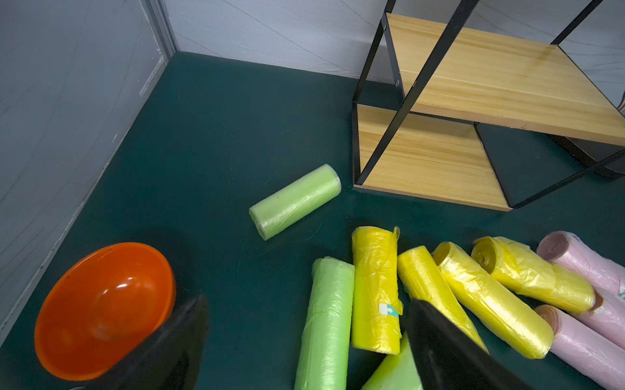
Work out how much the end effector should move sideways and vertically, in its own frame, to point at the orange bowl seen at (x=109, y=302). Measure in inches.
The sideways and vertical offset from the gripper's axis to the orange bowl seen at (x=109, y=302) is 8.6 in to the left and 4.9 in down.
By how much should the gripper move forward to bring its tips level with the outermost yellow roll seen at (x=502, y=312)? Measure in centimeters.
About 11.0 cm, forward only.
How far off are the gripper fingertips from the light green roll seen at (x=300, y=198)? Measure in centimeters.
21.9 cm in a straight line.
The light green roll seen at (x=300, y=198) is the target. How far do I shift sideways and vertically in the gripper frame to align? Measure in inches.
The in-plane displacement from the gripper axis to the light green roll seen at (x=300, y=198) amounts to 0.5 in to the left and 2.5 in down.
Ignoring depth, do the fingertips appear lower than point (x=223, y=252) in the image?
Yes.
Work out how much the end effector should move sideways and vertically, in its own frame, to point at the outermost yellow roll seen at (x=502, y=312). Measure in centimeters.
Shift 23.3 cm to the right and 15.6 cm down.
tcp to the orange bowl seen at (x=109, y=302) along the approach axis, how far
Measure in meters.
Around 0.099 m forward.
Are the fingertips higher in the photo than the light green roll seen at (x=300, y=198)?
No.
